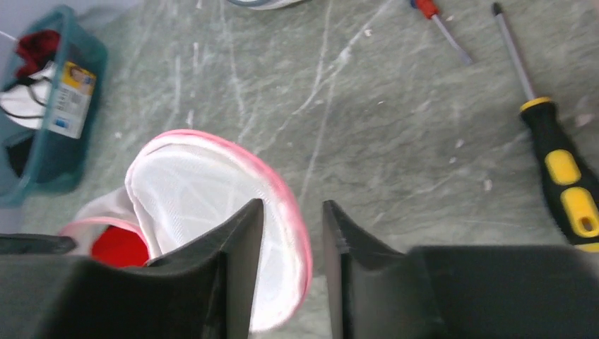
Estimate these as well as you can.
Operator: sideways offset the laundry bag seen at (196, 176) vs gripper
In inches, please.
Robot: 2.5 inches left
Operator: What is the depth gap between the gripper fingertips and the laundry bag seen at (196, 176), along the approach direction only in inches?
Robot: Roughly 1.6 inches
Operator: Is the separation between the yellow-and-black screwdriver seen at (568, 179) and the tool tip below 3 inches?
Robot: No
